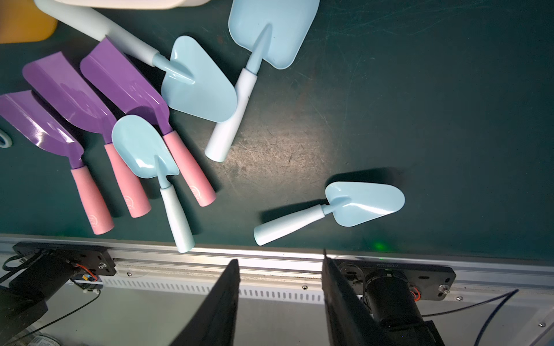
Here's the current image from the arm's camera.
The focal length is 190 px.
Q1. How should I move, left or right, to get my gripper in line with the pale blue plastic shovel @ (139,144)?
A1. left

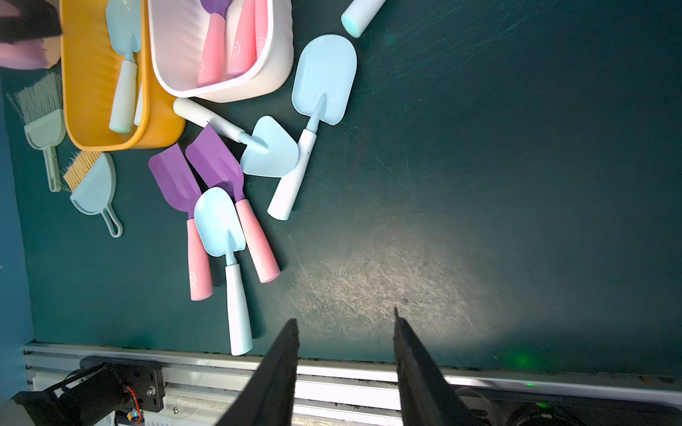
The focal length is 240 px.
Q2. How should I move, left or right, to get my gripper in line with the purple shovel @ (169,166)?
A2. left

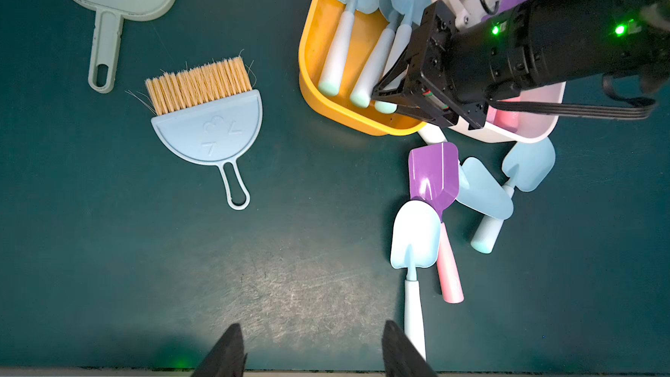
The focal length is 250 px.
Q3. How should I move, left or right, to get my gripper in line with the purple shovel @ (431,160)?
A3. right

